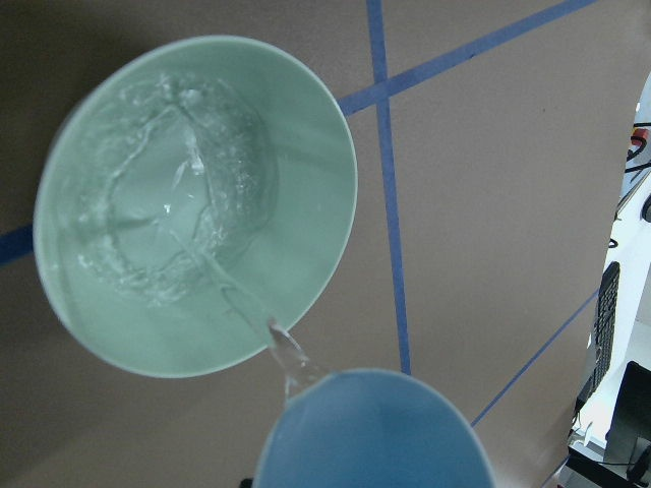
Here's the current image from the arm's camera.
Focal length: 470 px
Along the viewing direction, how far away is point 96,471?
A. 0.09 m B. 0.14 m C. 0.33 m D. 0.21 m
D. 0.21 m
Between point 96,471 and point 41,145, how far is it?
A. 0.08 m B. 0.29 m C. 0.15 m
C. 0.15 m
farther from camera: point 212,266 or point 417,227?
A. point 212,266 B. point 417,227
B. point 417,227
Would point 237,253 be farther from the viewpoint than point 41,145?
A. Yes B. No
A. Yes
